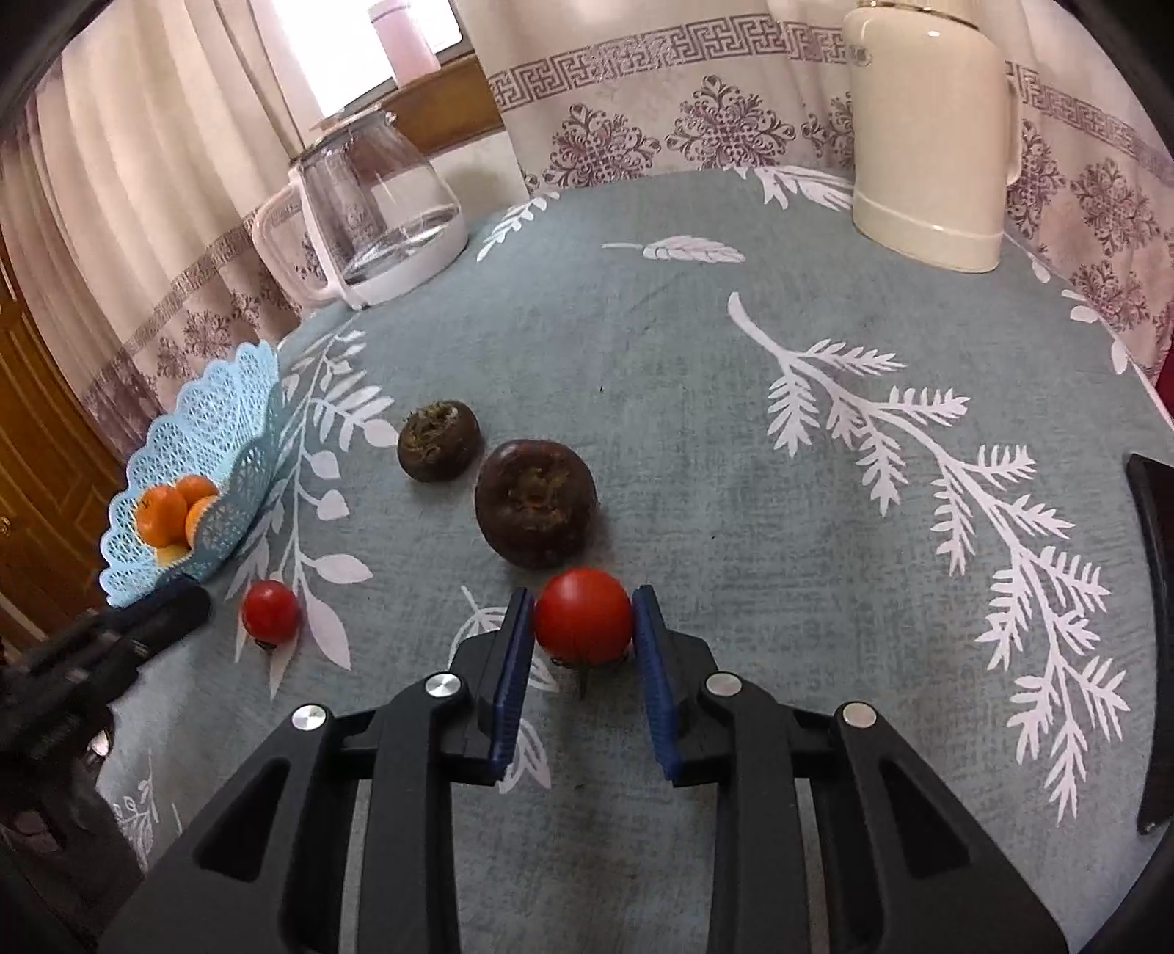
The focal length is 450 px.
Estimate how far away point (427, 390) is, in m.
0.249
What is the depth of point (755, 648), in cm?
11.8
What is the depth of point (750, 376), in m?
0.182
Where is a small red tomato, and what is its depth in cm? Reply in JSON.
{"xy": [584, 617], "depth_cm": 11.2}
